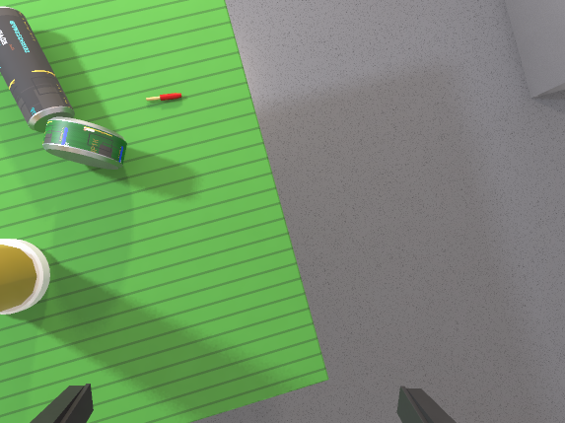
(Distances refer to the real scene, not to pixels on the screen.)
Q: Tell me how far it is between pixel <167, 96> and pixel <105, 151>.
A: 0.121 m
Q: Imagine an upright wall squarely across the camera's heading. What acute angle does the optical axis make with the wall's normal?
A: 80 deg
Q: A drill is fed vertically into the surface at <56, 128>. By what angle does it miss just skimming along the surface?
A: 65 deg
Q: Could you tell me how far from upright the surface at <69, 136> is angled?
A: 88 deg
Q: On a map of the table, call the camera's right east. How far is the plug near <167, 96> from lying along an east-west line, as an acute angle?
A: 9 deg
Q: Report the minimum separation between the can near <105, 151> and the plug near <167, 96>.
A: 0.064 m
